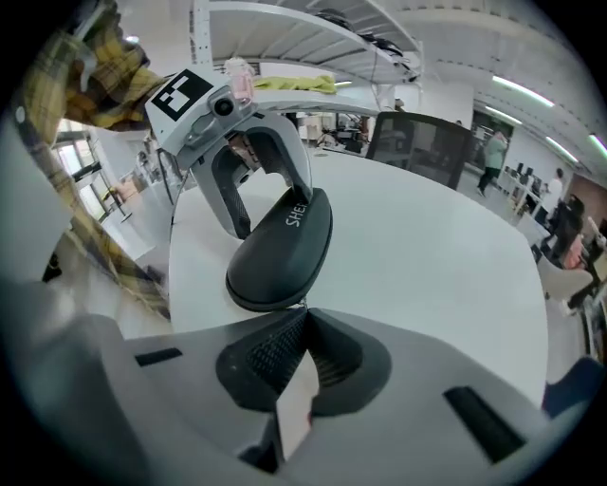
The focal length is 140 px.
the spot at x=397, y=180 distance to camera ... 31 cm.
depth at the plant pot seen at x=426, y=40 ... Can't see any plant pot.
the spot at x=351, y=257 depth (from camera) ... 15 cm.
